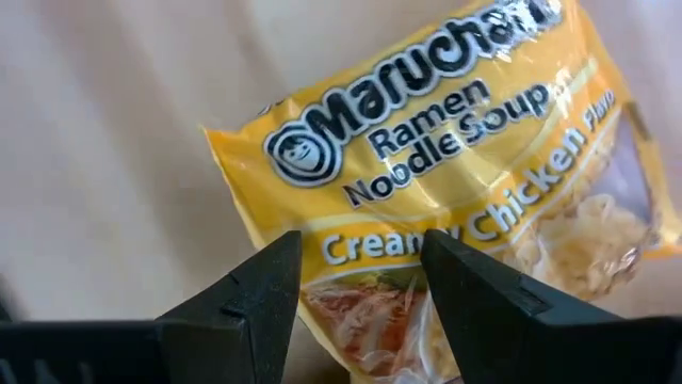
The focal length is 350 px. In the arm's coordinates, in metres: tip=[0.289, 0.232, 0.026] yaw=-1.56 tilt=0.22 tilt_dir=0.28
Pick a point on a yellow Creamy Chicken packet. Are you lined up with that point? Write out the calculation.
Yellow Creamy Chicken packet: pixel (448, 203)
Spot straight below the gripper: (373, 250)
Offset right in the picture ≈ 0.023 m
Offset up in the picture ≈ 0.015 m
Picture right, in the arm's axes = (cos(yaw), sin(yaw)) = (cos(-1.56), sin(-1.56)) = (0.011, -1.000)
Picture up, in the arm's axes = (-sin(yaw), cos(yaw)) = (1.000, 0.011)
Move = offset right × picture right + offset up × picture up = 0.023 × (0.011, -1.000) + 0.015 × (1.000, 0.011) = (0.015, -0.023) m
Goal = tip + move = (0.289, 0.232) + (0.015, -0.023) = (0.304, 0.209) m
Length of the move = √(0.015² + (-0.023)²) = 0.027 m
Lined up (within 0.02 m)? 0.027 ≥ 0.02, so no
